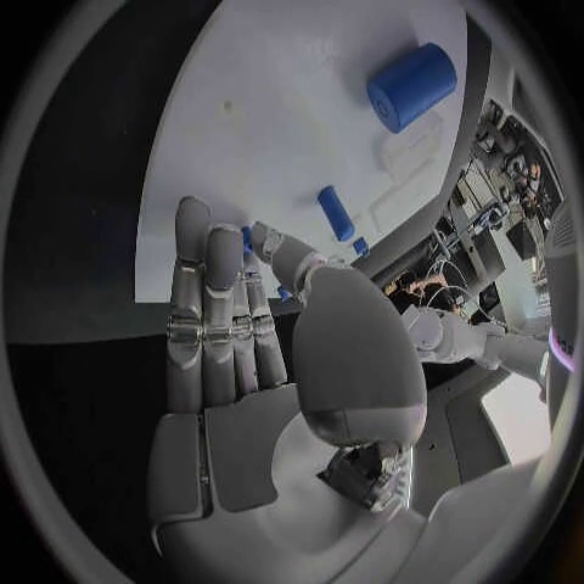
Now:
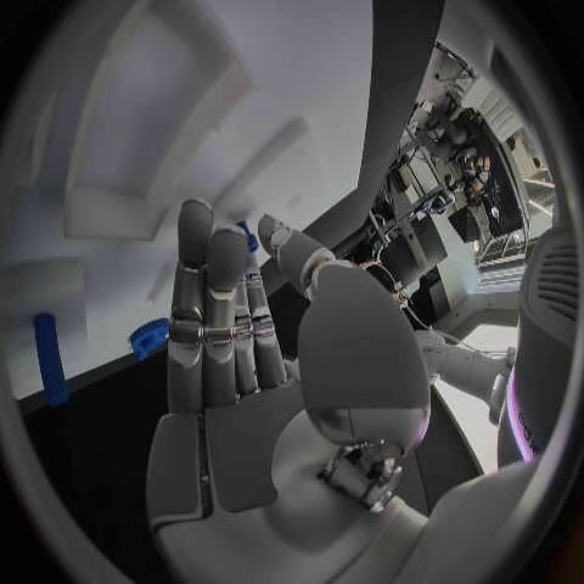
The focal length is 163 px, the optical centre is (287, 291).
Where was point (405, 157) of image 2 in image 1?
[462, 171]
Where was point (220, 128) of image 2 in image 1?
[416, 154]
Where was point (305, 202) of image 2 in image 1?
[417, 199]
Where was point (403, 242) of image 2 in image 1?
[464, 255]
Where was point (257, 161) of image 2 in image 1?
[417, 170]
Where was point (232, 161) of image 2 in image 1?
[411, 168]
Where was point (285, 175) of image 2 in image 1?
[419, 180]
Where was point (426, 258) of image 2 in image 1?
[486, 271]
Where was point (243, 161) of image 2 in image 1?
[414, 169]
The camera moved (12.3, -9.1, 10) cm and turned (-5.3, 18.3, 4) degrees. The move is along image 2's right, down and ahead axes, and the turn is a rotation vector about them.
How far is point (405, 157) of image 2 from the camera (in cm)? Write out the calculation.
Match in image 1: (462, 171)
Lens distortion: too large to triangulate
Depth by eye ≈ 86.0 cm
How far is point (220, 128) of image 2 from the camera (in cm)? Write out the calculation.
Match in image 1: (416, 154)
Lens distortion: too large to triangulate
Depth by eye ≈ 5.5 cm
